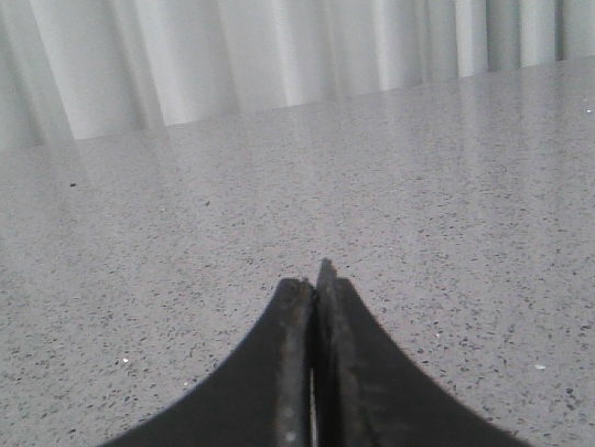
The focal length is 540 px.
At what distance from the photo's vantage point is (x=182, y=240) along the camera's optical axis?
39.5 centimetres

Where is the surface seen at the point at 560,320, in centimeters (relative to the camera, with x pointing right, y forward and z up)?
(11.8, 24.3, -4.3)

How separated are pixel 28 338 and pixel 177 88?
47.6 centimetres

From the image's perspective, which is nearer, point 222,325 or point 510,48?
point 222,325

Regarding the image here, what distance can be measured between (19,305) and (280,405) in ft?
1.086

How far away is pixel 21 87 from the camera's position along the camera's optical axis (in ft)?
2.463

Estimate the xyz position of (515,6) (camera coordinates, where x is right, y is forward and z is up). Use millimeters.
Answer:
(290, 701, 289)

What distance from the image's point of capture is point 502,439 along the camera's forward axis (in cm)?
6.6

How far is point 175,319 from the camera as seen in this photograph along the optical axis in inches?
11.91

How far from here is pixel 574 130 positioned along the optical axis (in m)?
0.457

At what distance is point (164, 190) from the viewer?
502 millimetres

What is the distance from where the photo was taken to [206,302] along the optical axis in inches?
12.28

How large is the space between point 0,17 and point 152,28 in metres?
0.205

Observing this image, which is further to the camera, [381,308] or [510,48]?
[510,48]

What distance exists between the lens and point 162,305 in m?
0.318

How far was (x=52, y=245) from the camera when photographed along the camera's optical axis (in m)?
0.432

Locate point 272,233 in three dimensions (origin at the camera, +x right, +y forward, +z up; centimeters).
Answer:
(-1.7, 37.7, -0.7)

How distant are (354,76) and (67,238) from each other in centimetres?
45.0

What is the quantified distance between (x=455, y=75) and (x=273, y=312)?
0.705 meters

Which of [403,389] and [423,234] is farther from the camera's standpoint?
[423,234]

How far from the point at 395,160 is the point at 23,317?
30.1 cm

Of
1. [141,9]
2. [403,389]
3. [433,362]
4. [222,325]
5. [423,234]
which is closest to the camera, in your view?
[403,389]

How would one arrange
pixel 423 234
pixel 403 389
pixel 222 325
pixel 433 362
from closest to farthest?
pixel 403 389, pixel 433 362, pixel 222 325, pixel 423 234
